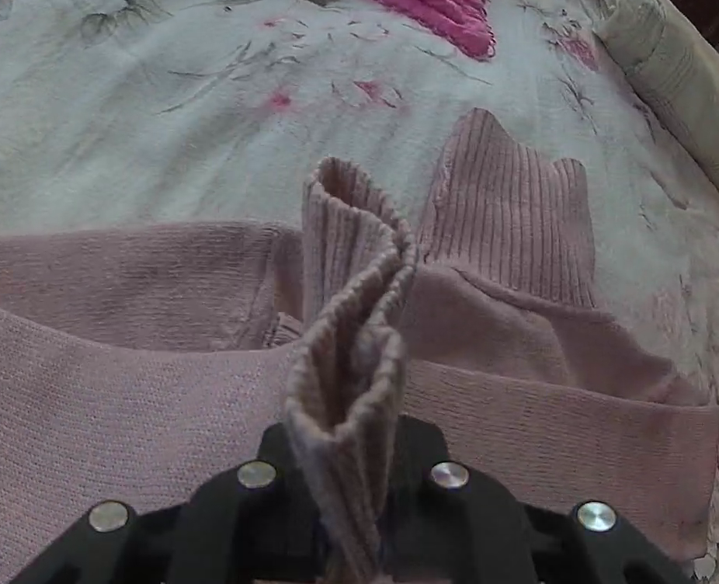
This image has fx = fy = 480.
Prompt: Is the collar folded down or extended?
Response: The collar is extended, not folded down.

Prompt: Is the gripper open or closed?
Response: The gripper is closed on a piece of ribbed knit fabric.

Prompt: Which is more close to camera, point (199, 175) or point (425, 68)?
Response: point (199, 175)

Prompt: Determine whether point (483, 424) is positioned farther from the camera than point (253, 533).
Response: yep

Prompt: Tell me if point (547, 517) is nearer to the camera than 10cm.
Response: yep

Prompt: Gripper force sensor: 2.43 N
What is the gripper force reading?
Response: The gripper force reading is 2.43 N.

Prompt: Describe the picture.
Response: A black gripper pinches a ribbed part of a dusty-pink knitted sweater lying on a pale floral bedspread.

